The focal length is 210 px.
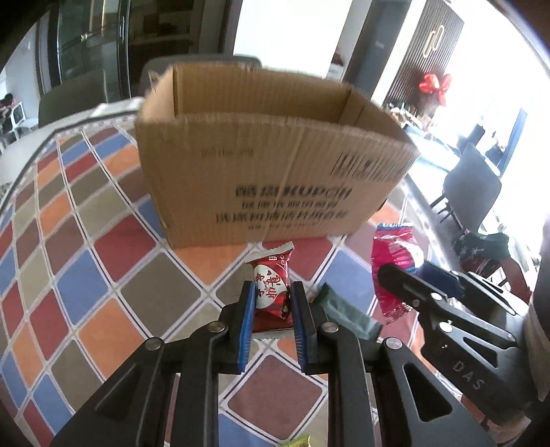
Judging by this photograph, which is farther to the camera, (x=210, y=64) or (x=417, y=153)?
(x=210, y=64)

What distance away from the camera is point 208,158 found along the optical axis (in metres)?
0.12

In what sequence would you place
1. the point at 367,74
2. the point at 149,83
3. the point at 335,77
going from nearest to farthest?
the point at 149,83, the point at 367,74, the point at 335,77

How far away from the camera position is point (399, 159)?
15.0 cm

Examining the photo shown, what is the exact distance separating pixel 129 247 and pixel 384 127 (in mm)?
317

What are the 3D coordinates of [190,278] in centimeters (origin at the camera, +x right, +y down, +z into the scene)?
(-8.2, 4.5, 19.8)

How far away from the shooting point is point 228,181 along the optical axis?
144mm

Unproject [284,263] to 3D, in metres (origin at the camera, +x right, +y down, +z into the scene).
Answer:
(0.008, 0.019, 0.135)

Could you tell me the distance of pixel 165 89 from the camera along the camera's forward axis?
145 millimetres

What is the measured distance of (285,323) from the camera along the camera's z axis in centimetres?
10.7

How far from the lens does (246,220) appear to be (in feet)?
0.63

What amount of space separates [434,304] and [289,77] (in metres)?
0.26

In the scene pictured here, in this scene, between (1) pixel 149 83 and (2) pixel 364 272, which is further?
(1) pixel 149 83

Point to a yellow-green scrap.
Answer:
(297, 440)

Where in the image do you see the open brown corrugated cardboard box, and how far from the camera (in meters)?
(275, 155), 0.131 meters

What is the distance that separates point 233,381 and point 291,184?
0.577ft

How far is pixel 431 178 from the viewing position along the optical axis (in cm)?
206.1

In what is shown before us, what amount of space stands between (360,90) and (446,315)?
10.952 ft

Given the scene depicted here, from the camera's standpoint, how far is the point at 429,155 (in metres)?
2.04
